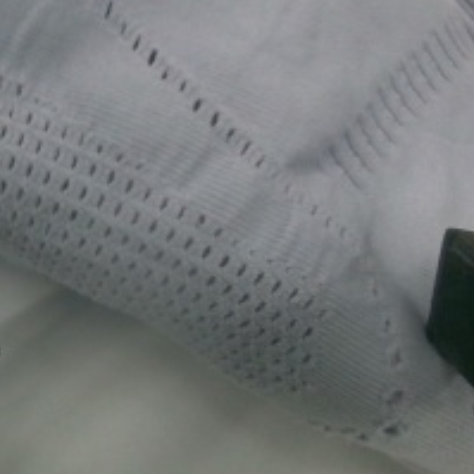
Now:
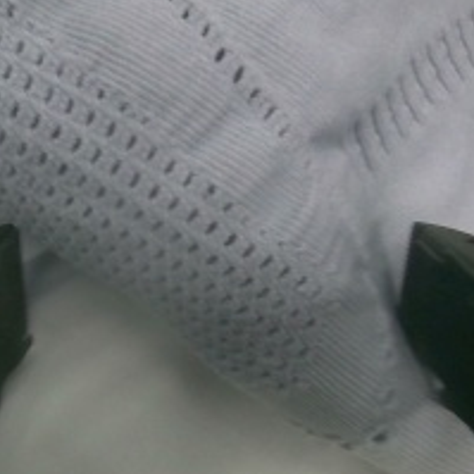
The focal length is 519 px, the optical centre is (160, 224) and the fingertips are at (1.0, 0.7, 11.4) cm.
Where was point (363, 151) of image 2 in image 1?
[345, 172]
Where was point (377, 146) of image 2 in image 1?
[358, 166]
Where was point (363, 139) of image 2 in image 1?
[342, 161]
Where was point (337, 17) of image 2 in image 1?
[297, 61]
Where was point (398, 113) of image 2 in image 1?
[374, 136]
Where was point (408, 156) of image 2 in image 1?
[391, 172]
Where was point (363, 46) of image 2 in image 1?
[326, 82]
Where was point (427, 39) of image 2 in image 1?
[389, 70]
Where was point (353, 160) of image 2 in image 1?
[338, 181]
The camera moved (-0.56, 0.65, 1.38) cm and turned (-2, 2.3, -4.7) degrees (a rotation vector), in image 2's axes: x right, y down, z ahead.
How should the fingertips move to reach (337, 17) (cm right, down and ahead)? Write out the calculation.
In image 1: (297, 61)
Lens distortion: small
Corrected for the turn = (297, 61) rotated by (2, -2.3, 4.7) degrees = (290, 54)
Shift in x = 290 − 337 = -47 px
Pixels from centre = 290 − 160 = 130 px
Depth = (focal length × move right − pixels from centre × move ahead) ÷ shift = (519 × (-0.56) − 130 × 1.38) ÷ (-47) = (-290.64 − 179.4) ÷ (-47) = -470.04 ÷ (-47) = 10.0 cm
Right of the camera = (x − centre x) × depth ÷ focal length = (337 − 160) × 10.0 ÷ 519 = 3.4 cm
Down from the camera = (y − centre y) × depth ÷ focal length = (17 − 224) × 10.0 ÷ 519 = -4.0 cm
From the fingertips = (right, down, depth) − fingertips = (3.4, -4.0, 10.0) − (1.0, 0.7, 11.4) = (2.4, -4.7, -1.4) cm
Between the fingers? no
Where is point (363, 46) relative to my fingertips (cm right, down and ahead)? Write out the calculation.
In image 1: (326, 82)
Lens distortion: small
Corrected for the turn = (326, 82) rotated by (2, -2.3, 4.7) degrees = (317, 78)
Shift in x = 317 − 363 = -46 px
Pixels from centre = 317 − 160 = 157 px
Depth = (focal length × move right − pixels from centre × move ahead) ÷ shift = (519 × (-0.56) − 157 × 1.38) ÷ (-46) = (-290.64 − 216.66) ÷ (-46) = -507.3 ÷ (-46) = 11.0 cm
Right of the camera = (x − centre x) × depth ÷ focal length = (363 − 160) × 11.0 ÷ 519 = 4.3 cm
Down from the camera = (y − centre y) × depth ÷ focal length = (46 − 224) × 11.0 ÷ 519 = -3.8 cm
From the fingertips = (right, down, depth) − fingertips = (4.3, -3.8, 11.0) − (1.0, 0.7, 11.4) = (3.3, -4.5, -0.4) cm
Between the fingers? no
